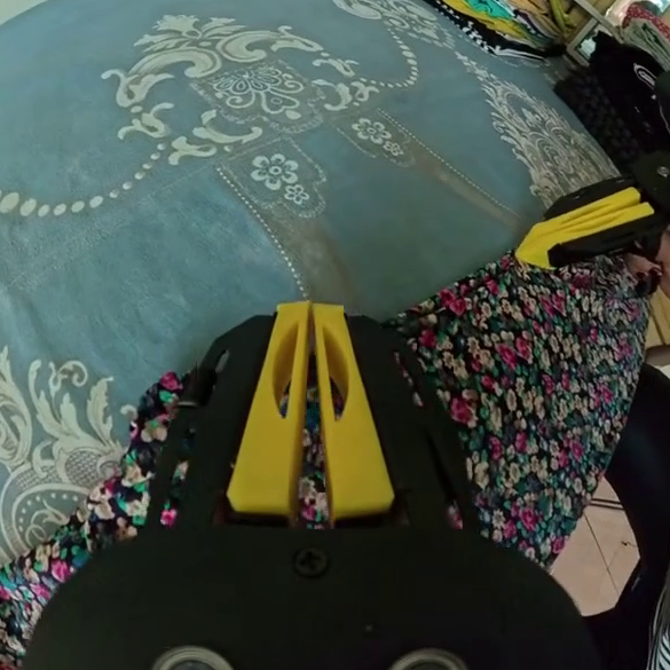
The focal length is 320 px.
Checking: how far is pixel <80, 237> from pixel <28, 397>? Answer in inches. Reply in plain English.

Approximately 5.4 in.

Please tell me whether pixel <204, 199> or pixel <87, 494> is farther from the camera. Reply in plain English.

I'd go with pixel <204, 199>.

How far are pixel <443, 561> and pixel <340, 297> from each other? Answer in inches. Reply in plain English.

The distance is about 8.8 in.

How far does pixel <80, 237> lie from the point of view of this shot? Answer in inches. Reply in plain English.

Maybe 8.1 in.

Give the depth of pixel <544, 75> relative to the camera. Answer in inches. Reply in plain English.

Maybe 23.2 in.

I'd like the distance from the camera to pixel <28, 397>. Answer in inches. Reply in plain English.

That's 6.7 in.

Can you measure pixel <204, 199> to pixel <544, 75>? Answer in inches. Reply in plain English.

I'd say 38.1 in.

